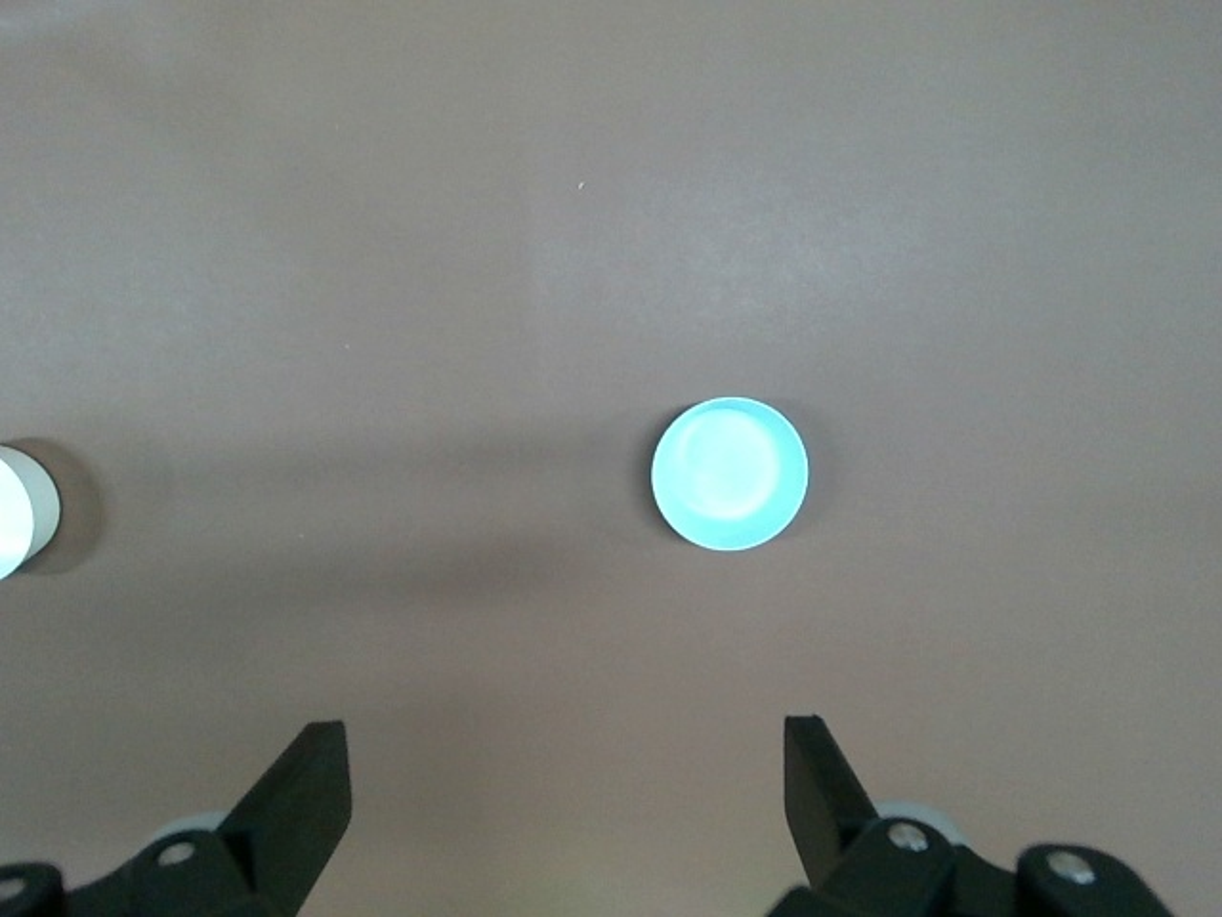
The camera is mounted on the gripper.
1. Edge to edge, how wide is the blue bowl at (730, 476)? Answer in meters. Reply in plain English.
The breadth of the blue bowl at (730, 476) is about 0.126 m.
